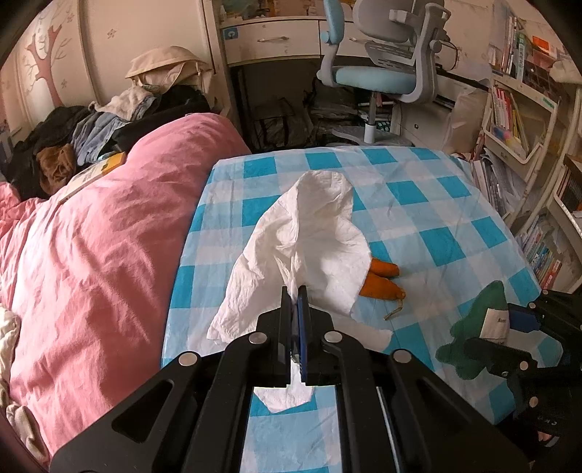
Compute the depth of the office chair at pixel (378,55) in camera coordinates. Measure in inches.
It's 19.6 in away.
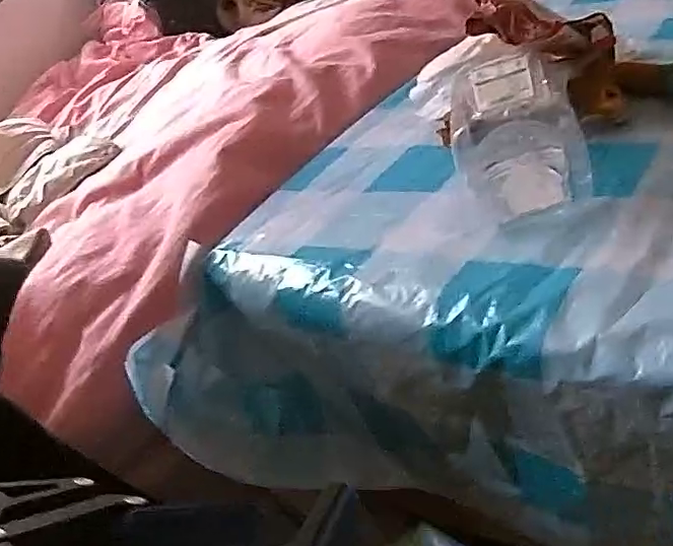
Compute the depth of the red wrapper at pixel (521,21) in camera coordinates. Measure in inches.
It's 13.1 in away.
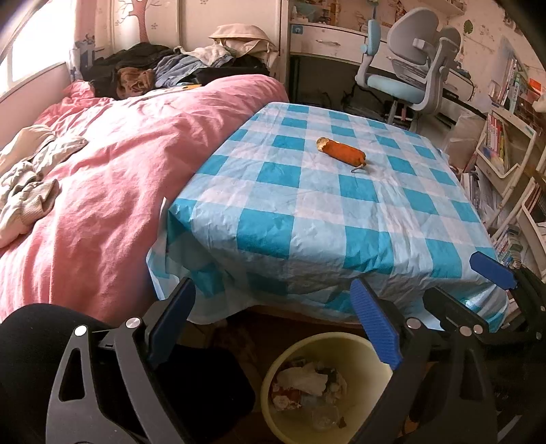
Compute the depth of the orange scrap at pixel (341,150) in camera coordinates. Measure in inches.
It's 12.5 in away.
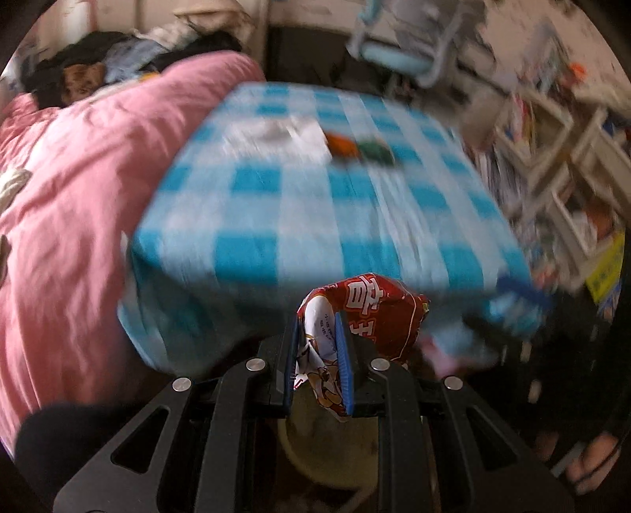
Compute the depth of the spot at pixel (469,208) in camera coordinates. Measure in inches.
It's 11.7 in away.
